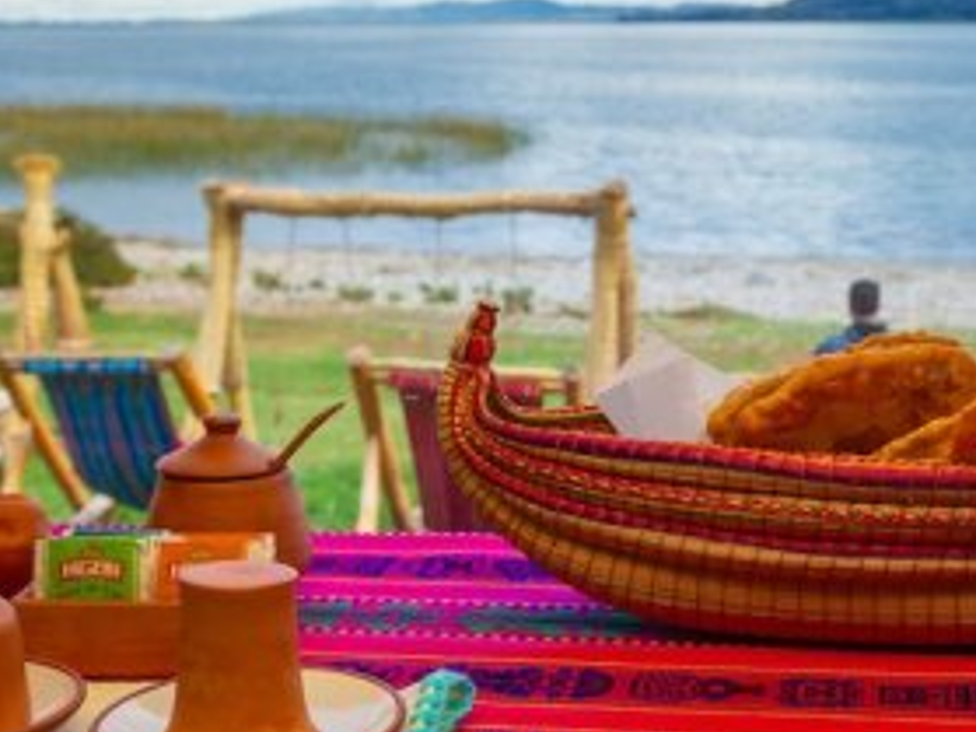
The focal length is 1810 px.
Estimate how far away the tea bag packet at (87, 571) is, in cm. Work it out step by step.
Edge pixels: (34, 568), (157, 568)
True size ≈ 10.1 cm
Apparent size = 157 - 34 = 123 px
Depth = focal length · true size / apparent size = 1810 · 10.1 / 123 = 148.6 cm
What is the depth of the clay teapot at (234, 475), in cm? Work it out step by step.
Edge pixels: (333, 402), (297, 570)
True size ≈ 15.3 cm
Apparent size = √((333 - 297)² + (570 - 402)²) = 172 px
Depth = focal length · true size / apparent size = 1810 · 15.3 / 172 = 161.0 cm
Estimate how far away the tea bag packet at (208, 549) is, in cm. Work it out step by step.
Edge pixels: (149, 553), (277, 556)
True size ≈ 10.7 cm
Apparent size = √((277 - 149)² + (556 - 553)²) = 128 px
Depth = focal length · true size / apparent size = 1810 · 10.7 / 128 = 151.3 cm
